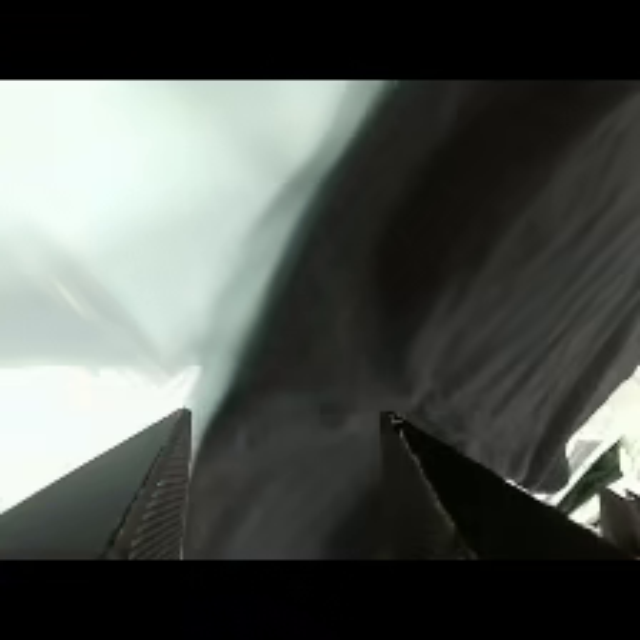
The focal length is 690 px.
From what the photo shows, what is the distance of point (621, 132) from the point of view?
29.2cm

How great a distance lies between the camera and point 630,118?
288 millimetres

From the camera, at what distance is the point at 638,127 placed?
29.5 cm
